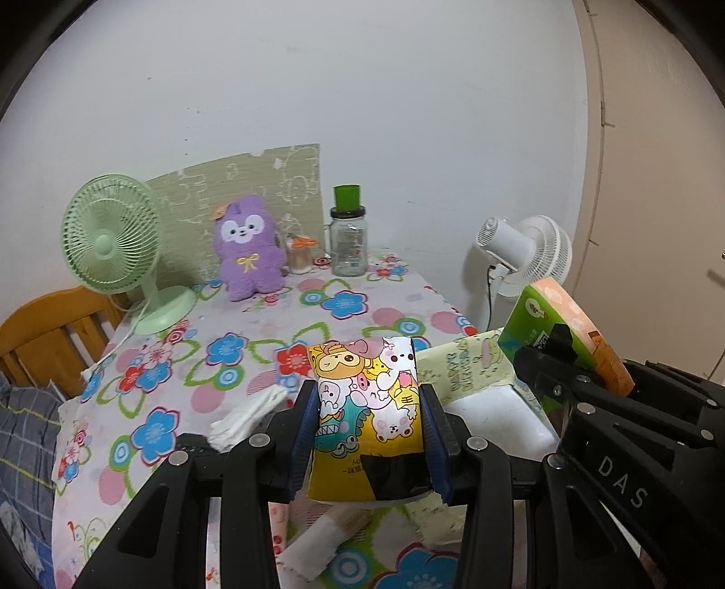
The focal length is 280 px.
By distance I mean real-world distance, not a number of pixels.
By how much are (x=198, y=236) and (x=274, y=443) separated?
0.63m

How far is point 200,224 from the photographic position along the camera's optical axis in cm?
53.3

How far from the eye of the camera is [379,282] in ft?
1.83

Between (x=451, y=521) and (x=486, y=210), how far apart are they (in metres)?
0.83

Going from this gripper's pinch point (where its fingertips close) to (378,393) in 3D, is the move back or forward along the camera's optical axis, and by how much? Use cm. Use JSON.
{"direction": "back", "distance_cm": 2.1}

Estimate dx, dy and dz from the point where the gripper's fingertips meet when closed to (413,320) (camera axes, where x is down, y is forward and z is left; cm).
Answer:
(-2.9, 32.0, -7.7)

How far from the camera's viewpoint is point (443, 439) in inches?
3.15

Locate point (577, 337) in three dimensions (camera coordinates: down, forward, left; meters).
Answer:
(0.009, 0.092, -0.089)

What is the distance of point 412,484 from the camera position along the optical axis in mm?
89

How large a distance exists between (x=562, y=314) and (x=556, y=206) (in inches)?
43.06

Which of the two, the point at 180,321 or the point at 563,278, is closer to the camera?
the point at 180,321

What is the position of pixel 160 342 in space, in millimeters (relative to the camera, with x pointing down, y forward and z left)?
(47, 414, 381)

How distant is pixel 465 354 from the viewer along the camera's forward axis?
26.0 centimetres

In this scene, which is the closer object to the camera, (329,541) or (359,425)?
(359,425)

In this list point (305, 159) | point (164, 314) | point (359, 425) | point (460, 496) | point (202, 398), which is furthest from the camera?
point (305, 159)

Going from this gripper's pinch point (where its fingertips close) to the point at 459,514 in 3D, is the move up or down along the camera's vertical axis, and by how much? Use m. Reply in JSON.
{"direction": "down", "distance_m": 0.143}

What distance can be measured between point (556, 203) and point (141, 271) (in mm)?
1291

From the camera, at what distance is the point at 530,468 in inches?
2.55

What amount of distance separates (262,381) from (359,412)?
0.923 ft

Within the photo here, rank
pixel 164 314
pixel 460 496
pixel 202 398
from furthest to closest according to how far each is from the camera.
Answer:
1. pixel 164 314
2. pixel 202 398
3. pixel 460 496

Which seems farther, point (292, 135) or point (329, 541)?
point (292, 135)

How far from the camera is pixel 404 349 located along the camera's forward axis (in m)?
0.12

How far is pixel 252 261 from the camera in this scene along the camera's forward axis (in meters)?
0.50

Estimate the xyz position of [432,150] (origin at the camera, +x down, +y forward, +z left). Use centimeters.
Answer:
(-43.1, 61.7, -17.5)

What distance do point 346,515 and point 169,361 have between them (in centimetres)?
36.6

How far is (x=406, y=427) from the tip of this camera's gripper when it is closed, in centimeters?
3.5

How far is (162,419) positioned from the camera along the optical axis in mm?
280
